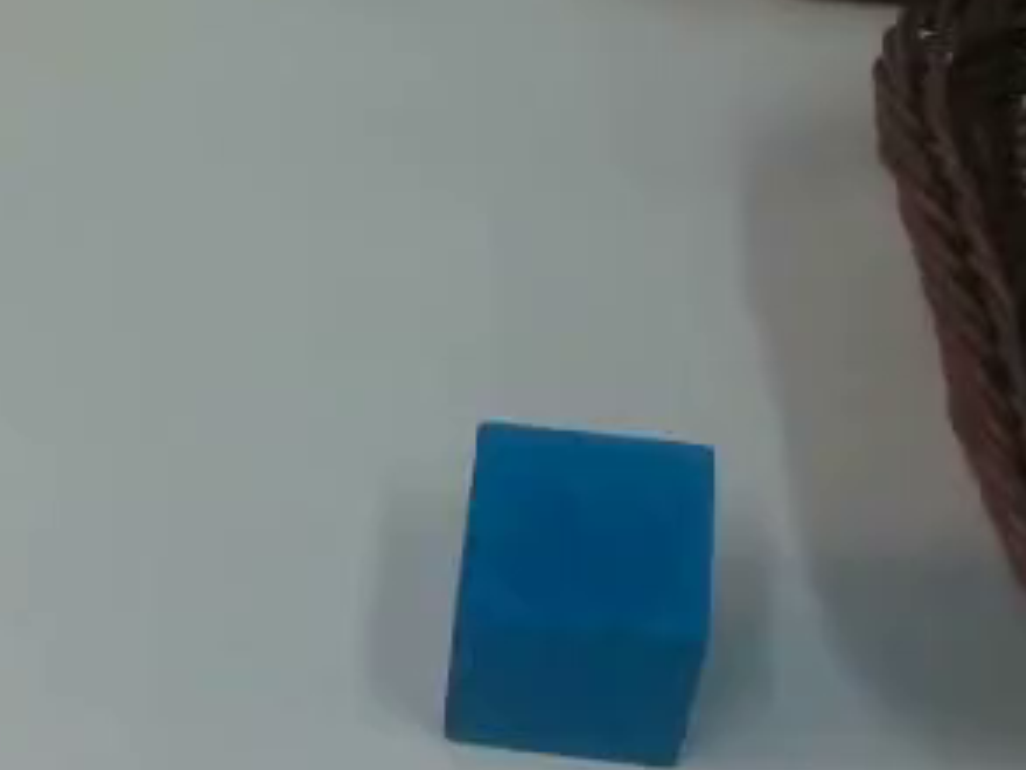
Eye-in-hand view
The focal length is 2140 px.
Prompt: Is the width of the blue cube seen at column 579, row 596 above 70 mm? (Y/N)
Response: N

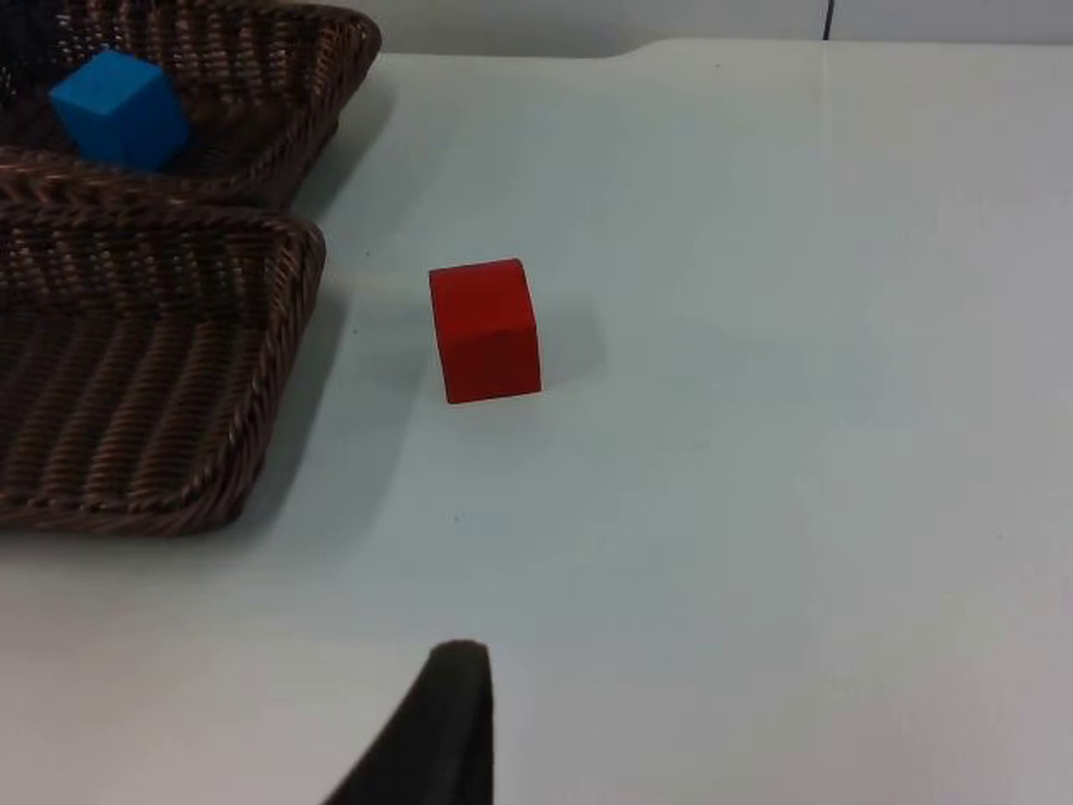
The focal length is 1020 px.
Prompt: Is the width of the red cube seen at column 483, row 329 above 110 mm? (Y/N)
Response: N

